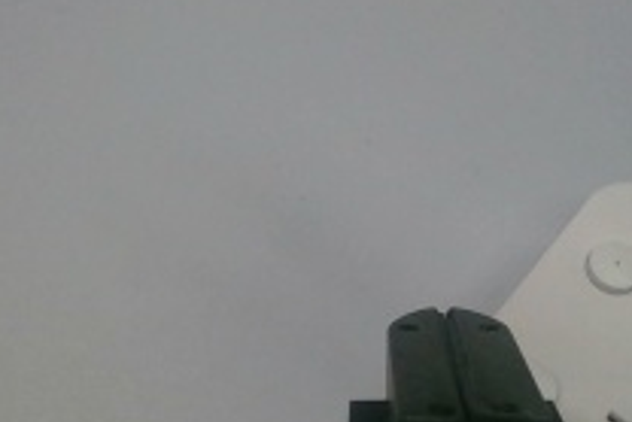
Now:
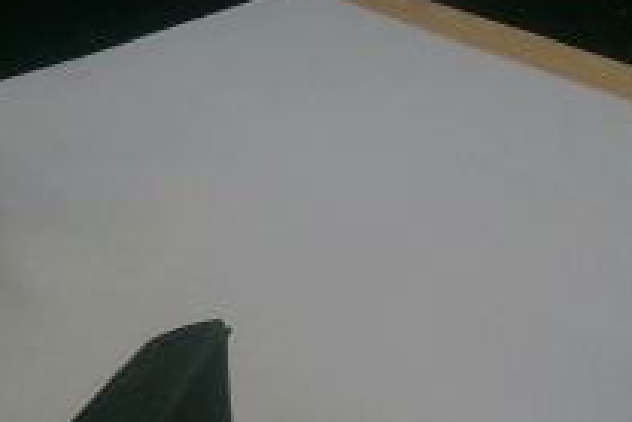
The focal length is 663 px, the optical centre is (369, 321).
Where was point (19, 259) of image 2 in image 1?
out of view
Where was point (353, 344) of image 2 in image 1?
[42, 144]
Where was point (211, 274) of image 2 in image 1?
out of view
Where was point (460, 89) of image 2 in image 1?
out of view
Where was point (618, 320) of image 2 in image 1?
[407, 81]
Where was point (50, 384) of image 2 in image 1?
out of view
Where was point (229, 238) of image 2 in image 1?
out of view
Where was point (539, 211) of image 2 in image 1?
out of view
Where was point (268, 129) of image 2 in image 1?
out of view
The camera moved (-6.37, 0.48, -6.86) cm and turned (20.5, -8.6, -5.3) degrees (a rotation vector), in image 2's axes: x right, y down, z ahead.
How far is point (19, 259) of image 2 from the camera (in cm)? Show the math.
Same point in image 1: out of view, so can't triangulate
Depth ≈ 36.7 cm
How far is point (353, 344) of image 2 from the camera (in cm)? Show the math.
Same point in image 1: (42, 144)
Lens distortion: small
Without the rotation = (42, 144) rotated by (-20.5, 8.6, 5.3) degrees = (173, 366)
Shift in x = 173 - 353 = -180 px
Pixels from centre = 173 - 369 = -196 px
Depth = (focal length * move right - pixels from centre * move ahead) / shift = (663 * (-6.37) - (-196) * (-6.86)) / (-180) = (-4223.31 - 1344.56) / (-180) = -5567.87 / (-180) = 30.9 cm
